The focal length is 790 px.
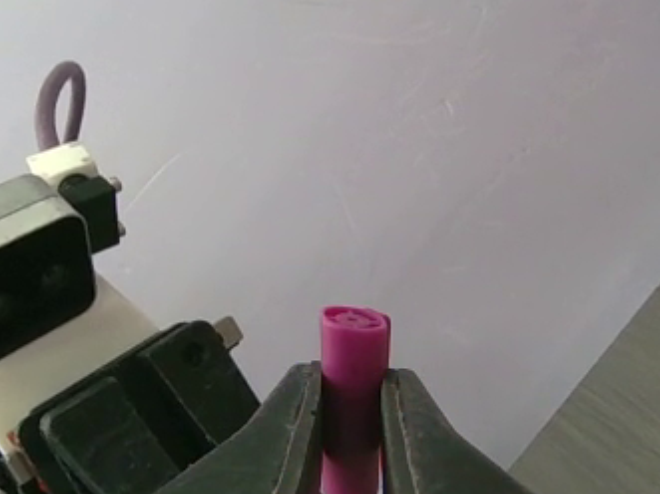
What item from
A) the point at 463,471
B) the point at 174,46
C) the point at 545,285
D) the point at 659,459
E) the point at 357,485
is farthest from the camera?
the point at 545,285

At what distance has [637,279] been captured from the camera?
2.593ft

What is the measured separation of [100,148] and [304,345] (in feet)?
0.888

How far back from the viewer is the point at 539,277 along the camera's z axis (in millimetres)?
785

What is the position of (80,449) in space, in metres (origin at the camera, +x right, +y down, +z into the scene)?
(-0.065, 0.053, 0.204)

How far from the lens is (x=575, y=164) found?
773 millimetres

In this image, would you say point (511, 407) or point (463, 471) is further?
point (511, 407)

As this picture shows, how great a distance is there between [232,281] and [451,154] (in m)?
0.248

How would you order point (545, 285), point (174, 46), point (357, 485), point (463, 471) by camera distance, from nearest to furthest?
point (463, 471) < point (357, 485) < point (174, 46) < point (545, 285)

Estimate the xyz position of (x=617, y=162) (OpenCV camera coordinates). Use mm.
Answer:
(287, -84, 775)

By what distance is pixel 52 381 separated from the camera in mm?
229

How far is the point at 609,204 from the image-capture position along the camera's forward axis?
0.780 m

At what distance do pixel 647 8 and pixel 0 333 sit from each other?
2.348 feet

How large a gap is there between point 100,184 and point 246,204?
525mm

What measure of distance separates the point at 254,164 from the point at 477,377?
31.1 centimetres

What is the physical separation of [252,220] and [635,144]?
387mm

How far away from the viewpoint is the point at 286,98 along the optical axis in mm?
751

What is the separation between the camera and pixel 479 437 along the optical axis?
0.804 m

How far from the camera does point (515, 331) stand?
0.791 m

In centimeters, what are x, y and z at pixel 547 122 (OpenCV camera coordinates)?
(21.4, -12.2, 76.7)

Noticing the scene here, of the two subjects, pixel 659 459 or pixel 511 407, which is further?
pixel 511 407

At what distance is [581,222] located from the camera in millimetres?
781

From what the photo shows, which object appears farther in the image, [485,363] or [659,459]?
[485,363]
